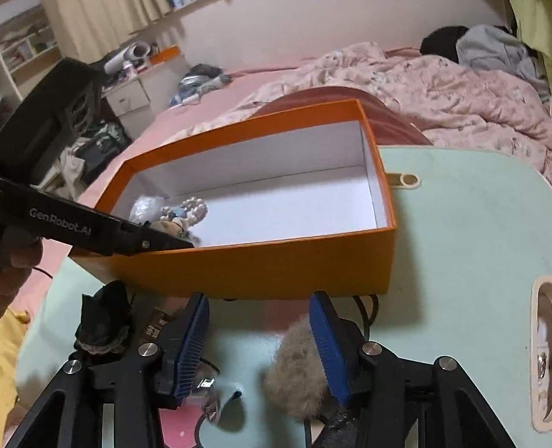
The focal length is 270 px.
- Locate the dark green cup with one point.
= Not in the image
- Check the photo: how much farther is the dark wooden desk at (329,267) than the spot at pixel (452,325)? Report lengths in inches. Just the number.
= Not in frame
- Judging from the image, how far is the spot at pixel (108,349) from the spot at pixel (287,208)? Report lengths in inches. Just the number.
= 7.2
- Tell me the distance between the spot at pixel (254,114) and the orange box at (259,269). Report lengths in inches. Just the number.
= 11.4
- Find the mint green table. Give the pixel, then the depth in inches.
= (474,264), 5.6 inches
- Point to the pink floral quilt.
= (452,89)
